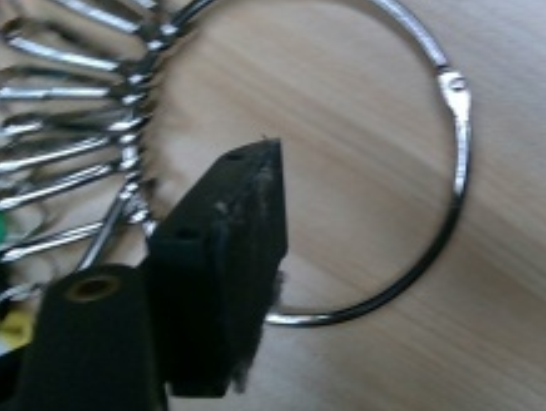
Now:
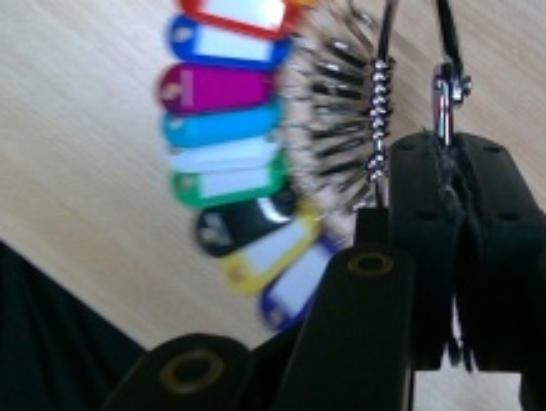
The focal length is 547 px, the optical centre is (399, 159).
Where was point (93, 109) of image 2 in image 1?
out of view
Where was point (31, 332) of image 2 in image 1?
out of view
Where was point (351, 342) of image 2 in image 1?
on the gripper
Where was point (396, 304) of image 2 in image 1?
on the gripper
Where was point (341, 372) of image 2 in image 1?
on the gripper
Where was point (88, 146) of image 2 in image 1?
out of view
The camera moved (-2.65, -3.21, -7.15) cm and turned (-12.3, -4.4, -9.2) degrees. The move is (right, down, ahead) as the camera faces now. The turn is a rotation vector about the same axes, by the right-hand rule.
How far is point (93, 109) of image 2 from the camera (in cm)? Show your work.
Match in image 1: out of view, so can't triangulate
Estimated depth ≈ 21.7 cm
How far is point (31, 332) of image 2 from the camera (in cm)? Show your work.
Match in image 1: out of view, so can't triangulate
Estimated depth ≈ 28.0 cm
